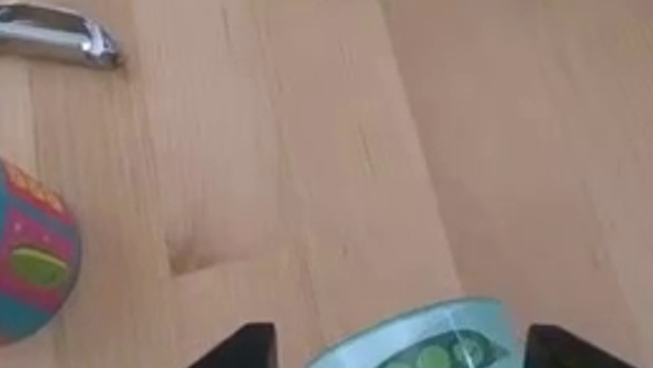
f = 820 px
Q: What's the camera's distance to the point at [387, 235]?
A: 27.1cm.
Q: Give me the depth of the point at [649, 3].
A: 28.1cm.
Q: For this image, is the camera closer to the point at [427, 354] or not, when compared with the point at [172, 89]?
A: Yep.
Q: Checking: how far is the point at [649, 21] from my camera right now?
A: 27.9cm.
